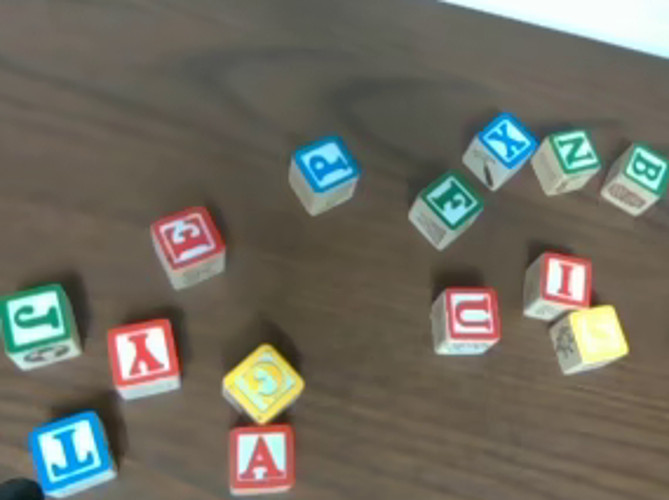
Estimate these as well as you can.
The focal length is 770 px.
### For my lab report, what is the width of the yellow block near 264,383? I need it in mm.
31

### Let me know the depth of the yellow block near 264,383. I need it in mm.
383

